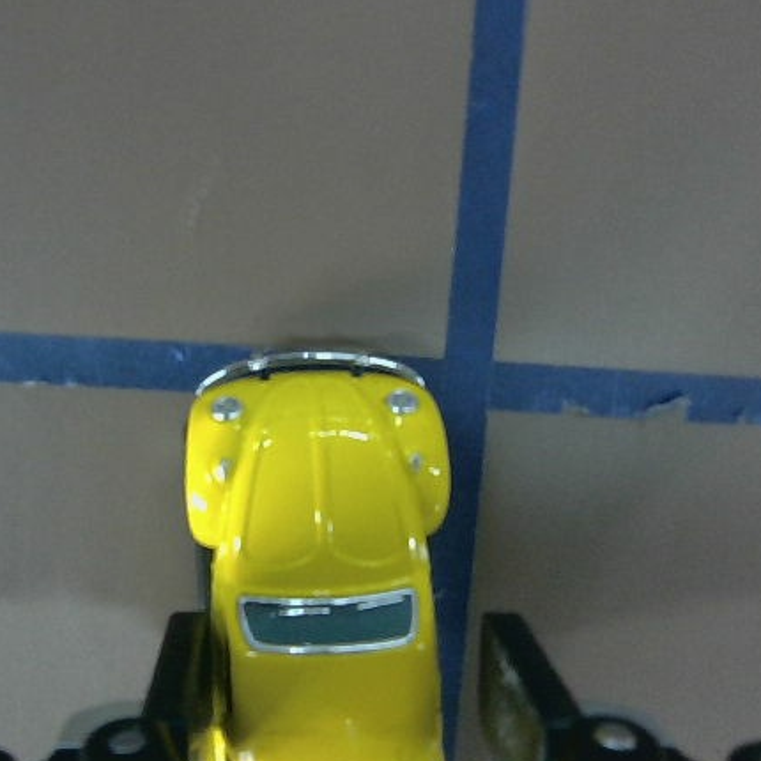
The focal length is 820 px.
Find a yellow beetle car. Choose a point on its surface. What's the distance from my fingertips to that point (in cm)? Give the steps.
Where the fingertips would meet: at (346, 657), depth ~ 16.0 cm
Yellow beetle car: at (319, 471), depth ~ 13.6 cm
Ahead = object depth - fingertip depth = 13.6 - 16.0 = -2.4 cm
Right of the fingertips ~ -0.6 cm
Down from the fingertips ~ -4.0 cm
Total distance = sqrt(ahead**2 + right**2 + down**2) = sqrt((-2.4)**2 + (-0.6)**2 + (-4.0)**2) = 4.7 cm
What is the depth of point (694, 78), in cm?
15.9
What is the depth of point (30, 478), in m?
0.163
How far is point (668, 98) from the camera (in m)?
0.160
